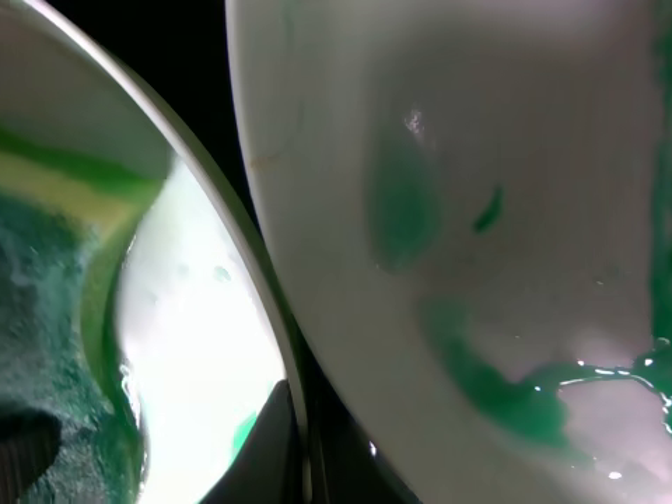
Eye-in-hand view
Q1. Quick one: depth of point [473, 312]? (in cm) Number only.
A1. 8.1

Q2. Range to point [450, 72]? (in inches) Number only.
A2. 2.5

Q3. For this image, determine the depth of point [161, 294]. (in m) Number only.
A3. 0.094

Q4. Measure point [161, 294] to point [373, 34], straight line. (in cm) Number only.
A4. 6.6

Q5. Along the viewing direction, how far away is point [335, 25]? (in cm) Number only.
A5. 6.1

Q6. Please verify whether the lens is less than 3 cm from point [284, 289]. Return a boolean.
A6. False

